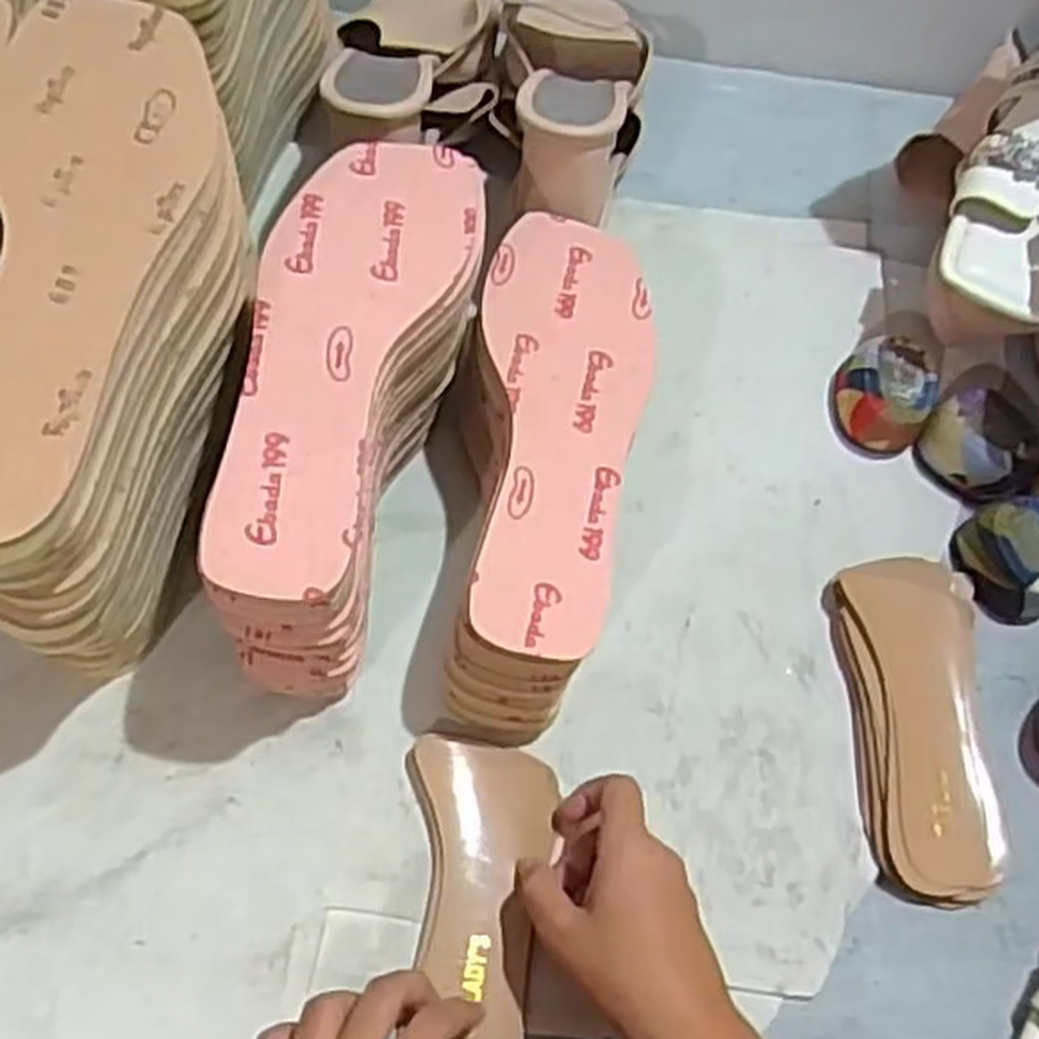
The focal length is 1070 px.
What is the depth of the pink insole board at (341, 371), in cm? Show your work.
Edges: (396, 145), (295, 600)
True size ~ 19.7 cm
Apparent size = sqrt((396 - 295)**2 + (600 - 145)**2) = 466 px
Distance from the camera = focal length * true size / apparent size = 1070 * 19.7 / 466 = 45.2 cm
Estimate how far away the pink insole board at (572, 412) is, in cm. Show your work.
Edges: (570, 219), (555, 659)
True size ~ 20.9 cm
Apparent size = sqrt((570 - 555)**2 + (659 - 219)**2) = 440 px
Distance from the camera = focal length * true size / apparent size = 1070 * 20.9 / 440 = 50.8 cm
